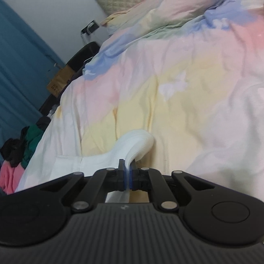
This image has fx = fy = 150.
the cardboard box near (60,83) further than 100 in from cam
No
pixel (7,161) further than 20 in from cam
Yes
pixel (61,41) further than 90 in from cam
No
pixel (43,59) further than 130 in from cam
No
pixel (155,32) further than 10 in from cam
Yes
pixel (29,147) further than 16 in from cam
Yes
